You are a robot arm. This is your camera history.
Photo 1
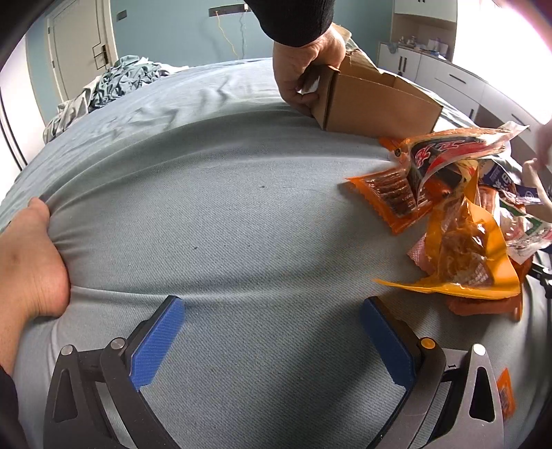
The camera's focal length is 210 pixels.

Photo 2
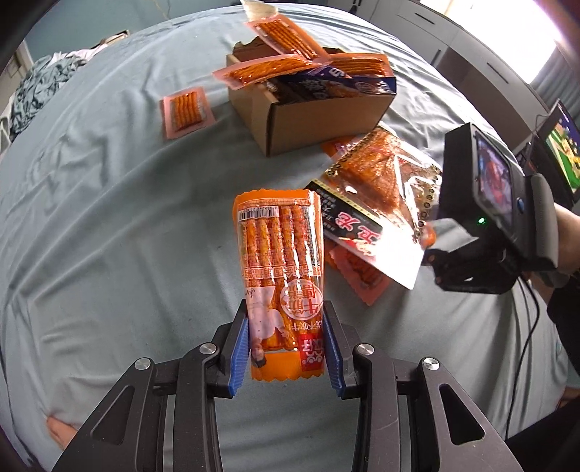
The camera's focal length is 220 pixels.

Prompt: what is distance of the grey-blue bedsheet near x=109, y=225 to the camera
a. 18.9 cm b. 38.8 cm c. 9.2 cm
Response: a. 18.9 cm

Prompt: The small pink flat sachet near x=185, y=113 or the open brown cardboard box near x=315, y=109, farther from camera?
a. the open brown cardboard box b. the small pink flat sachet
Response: b. the small pink flat sachet

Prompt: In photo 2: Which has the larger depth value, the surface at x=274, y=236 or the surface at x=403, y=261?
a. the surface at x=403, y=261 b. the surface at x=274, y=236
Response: a. the surface at x=403, y=261

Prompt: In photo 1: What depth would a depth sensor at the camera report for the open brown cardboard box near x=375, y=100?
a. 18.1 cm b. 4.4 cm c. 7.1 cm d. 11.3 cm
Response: a. 18.1 cm

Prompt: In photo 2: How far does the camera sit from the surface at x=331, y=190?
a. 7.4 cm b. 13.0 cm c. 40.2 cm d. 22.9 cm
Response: d. 22.9 cm

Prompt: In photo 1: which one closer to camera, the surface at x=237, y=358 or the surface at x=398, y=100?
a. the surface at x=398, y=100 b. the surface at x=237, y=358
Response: b. the surface at x=237, y=358

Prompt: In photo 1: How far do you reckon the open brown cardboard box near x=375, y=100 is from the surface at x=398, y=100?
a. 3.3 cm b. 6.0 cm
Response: a. 3.3 cm

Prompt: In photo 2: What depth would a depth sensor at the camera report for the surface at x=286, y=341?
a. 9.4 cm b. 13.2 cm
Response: a. 9.4 cm

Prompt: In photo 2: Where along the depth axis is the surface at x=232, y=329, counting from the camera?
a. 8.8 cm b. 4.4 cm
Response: a. 8.8 cm

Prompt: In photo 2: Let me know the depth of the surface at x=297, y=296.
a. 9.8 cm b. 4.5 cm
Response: a. 9.8 cm

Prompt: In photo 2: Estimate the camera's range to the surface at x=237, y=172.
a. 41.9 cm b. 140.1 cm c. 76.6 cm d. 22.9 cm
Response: d. 22.9 cm

